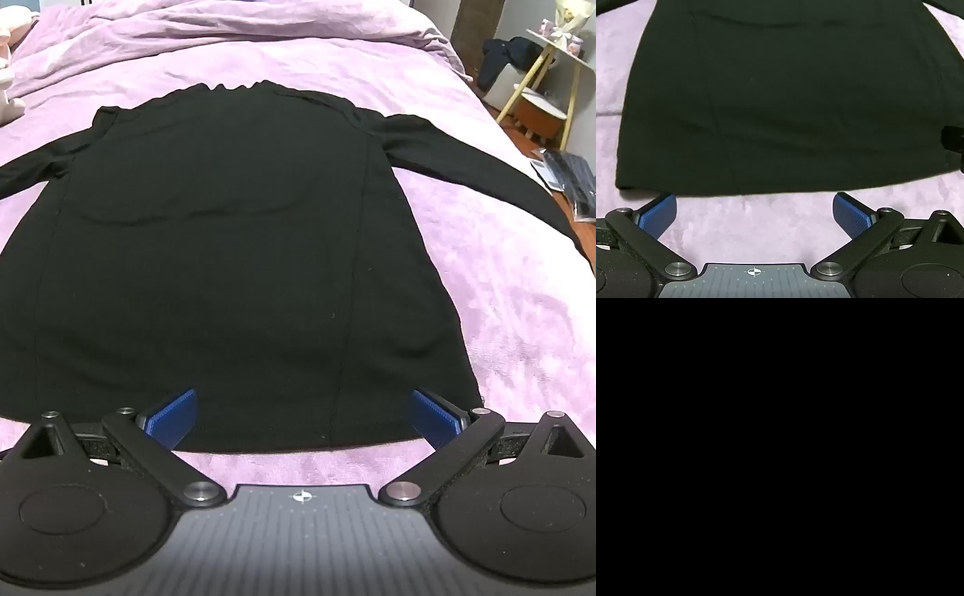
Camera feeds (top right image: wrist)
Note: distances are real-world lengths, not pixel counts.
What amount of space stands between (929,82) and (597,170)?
397mm

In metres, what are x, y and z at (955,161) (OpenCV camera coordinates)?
(0.210, 0.018, 0.250)

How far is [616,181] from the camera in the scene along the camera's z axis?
0.648 feet

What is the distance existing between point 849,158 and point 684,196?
0.16 meters

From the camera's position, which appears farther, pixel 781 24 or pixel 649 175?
pixel 781 24

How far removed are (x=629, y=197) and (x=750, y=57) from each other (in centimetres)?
19.6

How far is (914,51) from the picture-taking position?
295 millimetres

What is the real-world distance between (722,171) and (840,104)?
0.14m

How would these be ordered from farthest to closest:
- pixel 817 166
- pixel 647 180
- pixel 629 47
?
pixel 629 47, pixel 817 166, pixel 647 180

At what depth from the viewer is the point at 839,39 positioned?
29.3 centimetres

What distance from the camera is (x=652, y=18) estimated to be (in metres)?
0.29

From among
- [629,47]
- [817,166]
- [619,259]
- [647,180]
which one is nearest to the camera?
[619,259]

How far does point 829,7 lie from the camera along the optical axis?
31.7 centimetres

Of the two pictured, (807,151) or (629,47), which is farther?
(629,47)

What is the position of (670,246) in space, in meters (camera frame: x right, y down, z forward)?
(-0.094, 0.088, 0.199)

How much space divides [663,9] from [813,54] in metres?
0.22

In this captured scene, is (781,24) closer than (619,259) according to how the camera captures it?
No

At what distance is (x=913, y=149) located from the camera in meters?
0.25

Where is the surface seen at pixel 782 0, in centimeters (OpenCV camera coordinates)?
(0.8, -20.7, 31.5)

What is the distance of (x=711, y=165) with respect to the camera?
227 millimetres

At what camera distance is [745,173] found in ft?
0.75

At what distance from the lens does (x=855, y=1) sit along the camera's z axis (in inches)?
12.99

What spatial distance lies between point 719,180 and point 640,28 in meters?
0.25
